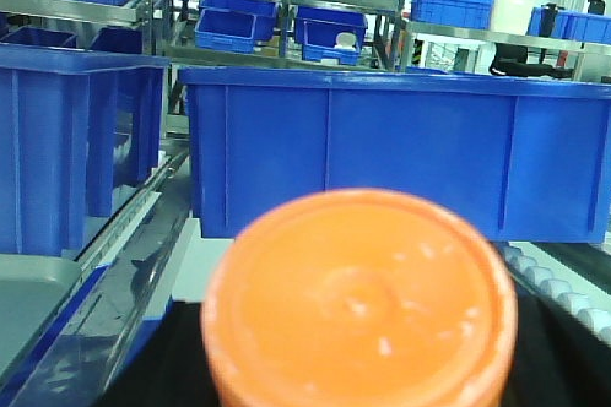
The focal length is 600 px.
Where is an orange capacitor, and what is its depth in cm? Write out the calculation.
Pixel: (358, 318)
Edges: (203, 338), (515, 338)
Size in the image = 515 - 203 = 312 px
Actual size ~ 4.2 cm
Distance from the camera = focal length * actual size / size in the image = 600 * 4.2 / 312 = 8.1 cm
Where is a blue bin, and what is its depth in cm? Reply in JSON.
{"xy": [414, 157], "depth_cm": 61.0}
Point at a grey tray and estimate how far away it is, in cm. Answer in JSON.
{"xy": [9, 329], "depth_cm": 37.3}
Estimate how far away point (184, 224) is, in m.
0.573
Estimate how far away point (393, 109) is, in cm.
59.3
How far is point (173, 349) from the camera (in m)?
0.095
